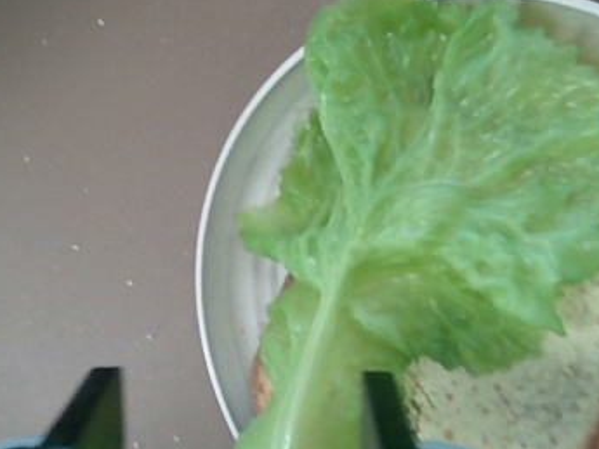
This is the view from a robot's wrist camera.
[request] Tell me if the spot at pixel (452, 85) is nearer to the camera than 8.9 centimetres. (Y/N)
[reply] N
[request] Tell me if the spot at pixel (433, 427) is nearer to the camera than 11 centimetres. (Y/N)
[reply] N
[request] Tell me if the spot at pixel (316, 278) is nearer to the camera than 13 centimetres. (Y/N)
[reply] N
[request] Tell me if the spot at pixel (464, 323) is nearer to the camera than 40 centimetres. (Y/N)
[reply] Y
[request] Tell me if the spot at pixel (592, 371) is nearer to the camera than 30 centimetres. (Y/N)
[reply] Y
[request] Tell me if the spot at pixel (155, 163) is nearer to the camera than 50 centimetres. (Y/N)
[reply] Y
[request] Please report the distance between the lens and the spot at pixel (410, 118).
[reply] about 19.9 centimetres
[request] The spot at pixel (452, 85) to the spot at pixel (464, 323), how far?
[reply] about 6.8 centimetres
